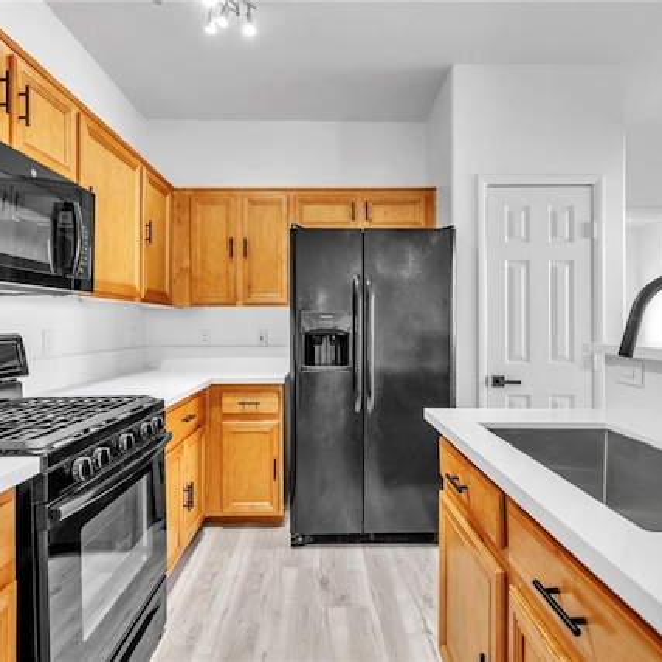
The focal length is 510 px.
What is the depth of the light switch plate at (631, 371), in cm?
152.8
